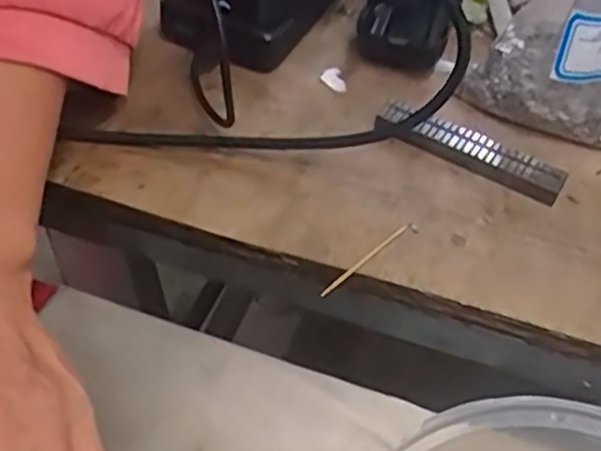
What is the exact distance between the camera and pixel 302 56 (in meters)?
0.422

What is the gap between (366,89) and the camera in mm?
404

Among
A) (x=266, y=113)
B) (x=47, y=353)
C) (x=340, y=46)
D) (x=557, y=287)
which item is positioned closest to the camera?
(x=47, y=353)

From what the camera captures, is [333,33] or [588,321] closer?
[588,321]

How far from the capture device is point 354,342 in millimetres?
383

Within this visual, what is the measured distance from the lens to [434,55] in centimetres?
40.9

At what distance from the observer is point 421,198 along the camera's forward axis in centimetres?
35.2

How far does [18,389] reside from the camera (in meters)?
0.231

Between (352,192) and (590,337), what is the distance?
123 millimetres

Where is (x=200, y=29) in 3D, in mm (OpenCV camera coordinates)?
(-54, -106, 403)

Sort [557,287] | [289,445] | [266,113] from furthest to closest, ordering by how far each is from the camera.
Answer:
[266,113]
[557,287]
[289,445]

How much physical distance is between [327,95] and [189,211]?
0.114m

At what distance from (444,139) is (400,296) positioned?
0.323 ft

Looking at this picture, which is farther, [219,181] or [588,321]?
[219,181]

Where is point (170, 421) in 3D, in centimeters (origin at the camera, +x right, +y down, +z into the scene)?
(-5.2, 7.8, 29.5)

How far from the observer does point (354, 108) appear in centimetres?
39.1

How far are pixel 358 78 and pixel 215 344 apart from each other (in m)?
0.173

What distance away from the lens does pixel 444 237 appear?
33.8 cm

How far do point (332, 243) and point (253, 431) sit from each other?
0.286 feet

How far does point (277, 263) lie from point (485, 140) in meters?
0.125

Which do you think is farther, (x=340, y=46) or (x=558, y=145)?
(x=340, y=46)

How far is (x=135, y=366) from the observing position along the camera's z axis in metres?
0.313

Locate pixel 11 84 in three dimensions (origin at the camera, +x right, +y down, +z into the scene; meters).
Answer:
(-0.110, -0.054, 0.289)
